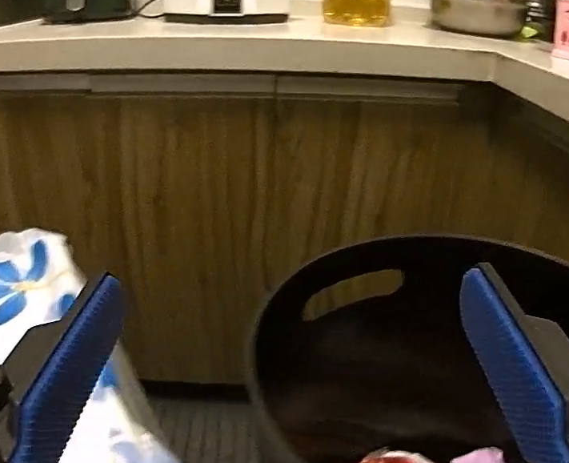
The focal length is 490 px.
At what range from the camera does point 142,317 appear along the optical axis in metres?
0.898

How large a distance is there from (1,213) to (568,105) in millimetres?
904

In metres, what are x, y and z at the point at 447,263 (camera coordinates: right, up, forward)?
(0.111, -0.025, 0.322)

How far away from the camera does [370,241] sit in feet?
1.013

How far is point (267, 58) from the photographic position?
0.664 m

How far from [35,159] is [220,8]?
1.431 ft

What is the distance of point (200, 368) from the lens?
97.4 cm

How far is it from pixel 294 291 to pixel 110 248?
62.5cm

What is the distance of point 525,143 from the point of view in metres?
0.627

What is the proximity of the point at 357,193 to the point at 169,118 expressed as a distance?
321 mm

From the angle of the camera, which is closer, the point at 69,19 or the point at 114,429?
the point at 114,429

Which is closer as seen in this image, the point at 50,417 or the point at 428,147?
the point at 50,417

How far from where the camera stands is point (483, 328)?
10.5cm

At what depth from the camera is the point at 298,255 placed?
83.5cm

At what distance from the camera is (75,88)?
2.257ft

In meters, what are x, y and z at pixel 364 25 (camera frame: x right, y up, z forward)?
(0.169, 0.429, 0.950)

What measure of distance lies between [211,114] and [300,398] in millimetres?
505

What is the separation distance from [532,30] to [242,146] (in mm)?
830

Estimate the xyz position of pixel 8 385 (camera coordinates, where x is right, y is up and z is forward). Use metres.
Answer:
(-0.049, -0.030, 0.075)

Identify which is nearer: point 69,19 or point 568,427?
point 568,427

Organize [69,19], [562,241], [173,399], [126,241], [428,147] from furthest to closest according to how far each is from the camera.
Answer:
[173,399] → [69,19] → [126,241] → [428,147] → [562,241]

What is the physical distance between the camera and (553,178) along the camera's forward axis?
55.7 centimetres

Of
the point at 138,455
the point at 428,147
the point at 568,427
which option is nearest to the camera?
the point at 568,427
